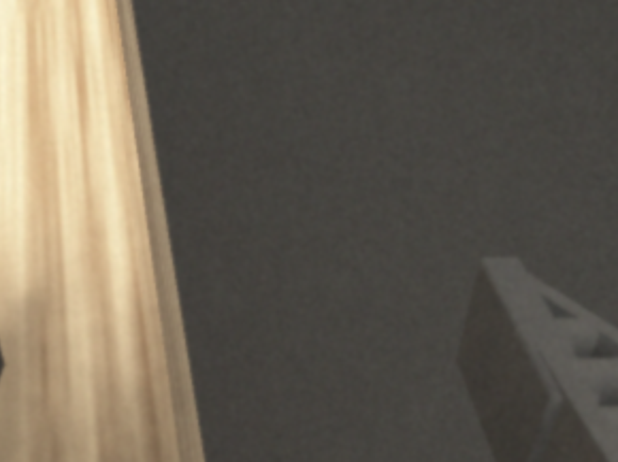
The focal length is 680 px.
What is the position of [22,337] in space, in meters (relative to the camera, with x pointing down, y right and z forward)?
(0.019, -0.050, 0.115)

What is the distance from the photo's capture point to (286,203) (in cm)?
100.2

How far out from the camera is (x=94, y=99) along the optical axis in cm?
14.3

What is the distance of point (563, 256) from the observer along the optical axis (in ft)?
3.077

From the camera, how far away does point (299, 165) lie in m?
1.036

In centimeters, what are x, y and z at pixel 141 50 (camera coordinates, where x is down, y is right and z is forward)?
(-32.6, -30.1, 118.3)

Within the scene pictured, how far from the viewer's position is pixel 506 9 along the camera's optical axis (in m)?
1.174

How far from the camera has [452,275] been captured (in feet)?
3.056

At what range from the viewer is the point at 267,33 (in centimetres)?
118.3

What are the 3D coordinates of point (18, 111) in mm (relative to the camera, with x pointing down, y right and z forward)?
(-26, -64, 142)

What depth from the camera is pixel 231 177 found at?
3.381 feet

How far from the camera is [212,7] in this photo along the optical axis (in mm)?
1227
